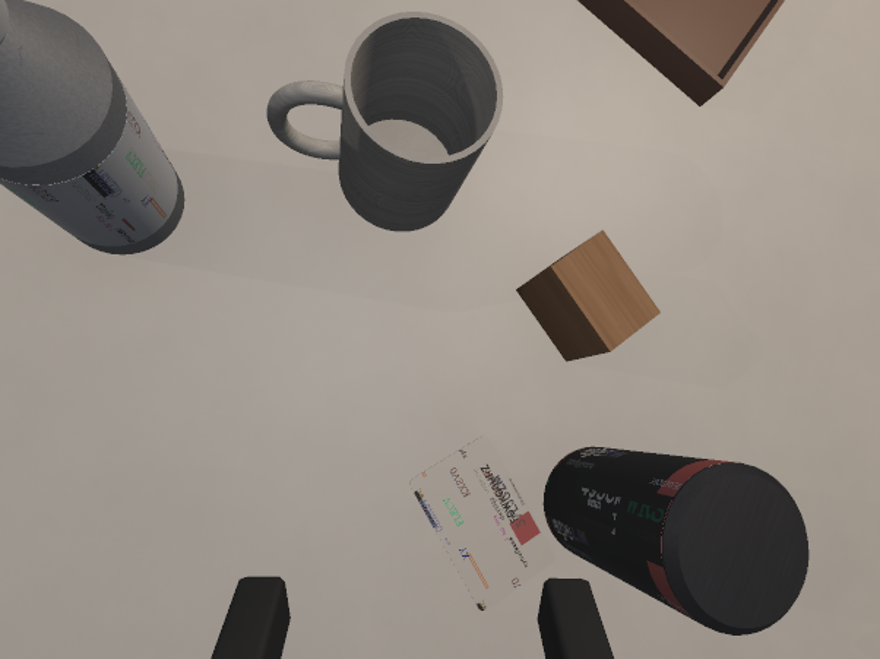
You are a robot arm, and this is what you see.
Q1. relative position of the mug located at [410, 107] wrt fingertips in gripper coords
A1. Left: 0.2 in, up: 3.9 in and forward: 10.1 in

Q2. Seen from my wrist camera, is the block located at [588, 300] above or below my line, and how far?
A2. Up: 0.4 in

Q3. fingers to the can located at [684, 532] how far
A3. 4.8 in

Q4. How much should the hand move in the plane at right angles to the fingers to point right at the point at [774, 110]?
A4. Right: 10.2 in and up: 3.6 in

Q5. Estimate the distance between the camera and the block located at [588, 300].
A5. 11.1 in

